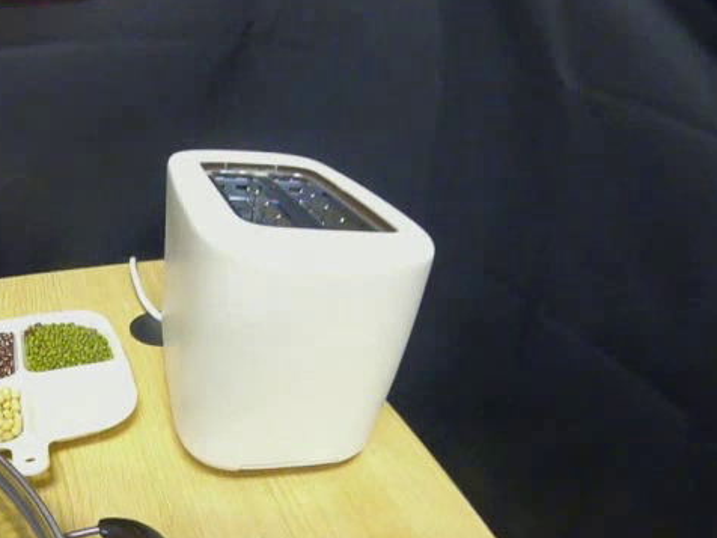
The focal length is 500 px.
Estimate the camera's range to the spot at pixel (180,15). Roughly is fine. 47 cm
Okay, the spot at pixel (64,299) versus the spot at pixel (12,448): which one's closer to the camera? the spot at pixel (12,448)
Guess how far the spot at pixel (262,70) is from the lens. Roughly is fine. 55 cm
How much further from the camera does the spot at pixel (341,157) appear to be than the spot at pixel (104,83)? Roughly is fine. 18 cm
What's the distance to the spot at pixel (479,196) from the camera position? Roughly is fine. 63 cm
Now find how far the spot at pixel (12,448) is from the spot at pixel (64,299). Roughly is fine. 23 cm
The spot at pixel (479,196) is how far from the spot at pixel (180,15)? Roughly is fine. 43 cm
